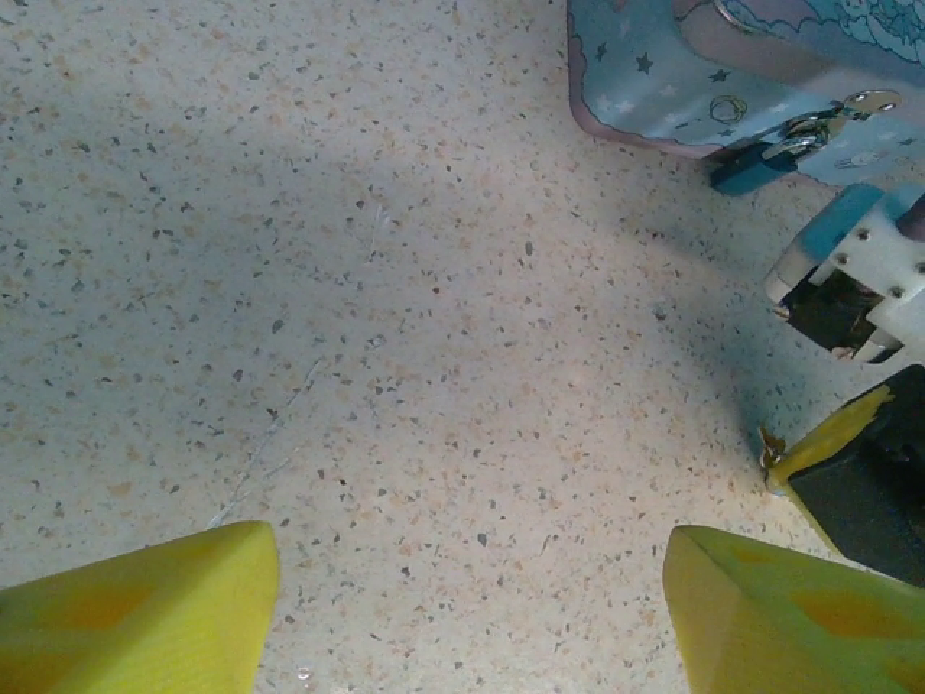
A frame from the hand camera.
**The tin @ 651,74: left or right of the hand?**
right

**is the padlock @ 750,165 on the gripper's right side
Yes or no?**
yes

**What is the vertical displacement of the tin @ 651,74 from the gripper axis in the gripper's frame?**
6.9 centimetres up relative to the gripper axis.

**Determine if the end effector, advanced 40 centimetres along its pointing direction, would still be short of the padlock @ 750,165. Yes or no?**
no

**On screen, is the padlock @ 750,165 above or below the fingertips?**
In the photo, the padlock @ 750,165 is above the fingertips.

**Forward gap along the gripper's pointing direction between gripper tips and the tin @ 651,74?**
Around 14.6 centimetres to go.

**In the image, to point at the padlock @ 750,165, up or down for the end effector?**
I'd say up.

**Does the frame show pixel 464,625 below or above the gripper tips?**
In the frame, pixel 464,625 is below the gripper tips.

